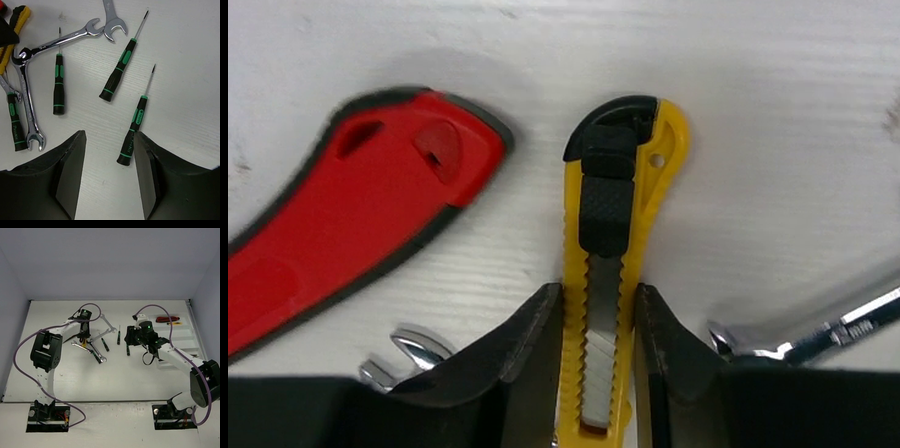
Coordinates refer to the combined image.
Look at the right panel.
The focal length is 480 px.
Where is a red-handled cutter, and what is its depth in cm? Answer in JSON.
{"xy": [350, 209], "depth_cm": 12.0}
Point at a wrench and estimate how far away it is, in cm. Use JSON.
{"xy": [888, 301], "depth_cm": 14.4}
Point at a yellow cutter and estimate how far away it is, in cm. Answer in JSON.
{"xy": [616, 221], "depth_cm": 12.5}
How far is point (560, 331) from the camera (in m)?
0.142
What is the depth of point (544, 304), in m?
0.123
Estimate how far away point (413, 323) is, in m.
0.155
